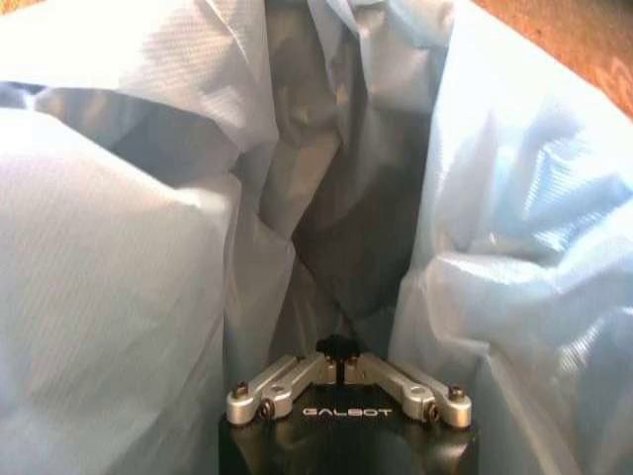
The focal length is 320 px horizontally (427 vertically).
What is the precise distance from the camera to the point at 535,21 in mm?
556

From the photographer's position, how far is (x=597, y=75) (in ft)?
1.801
